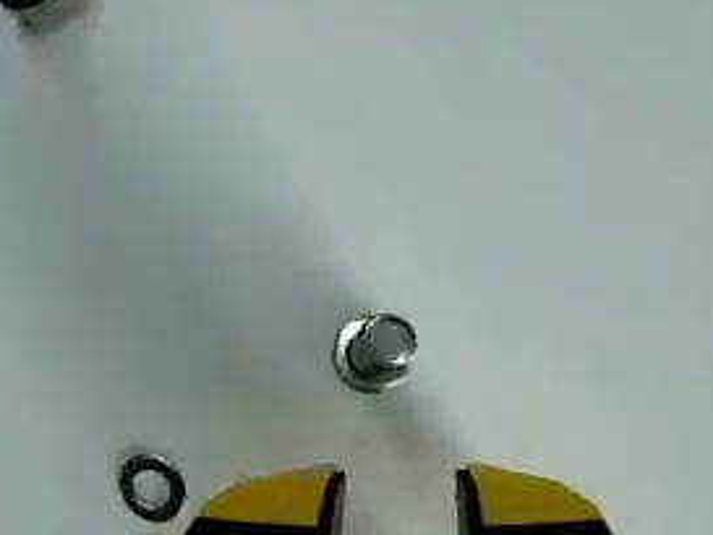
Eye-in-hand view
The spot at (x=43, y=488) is 0 cm above the table.
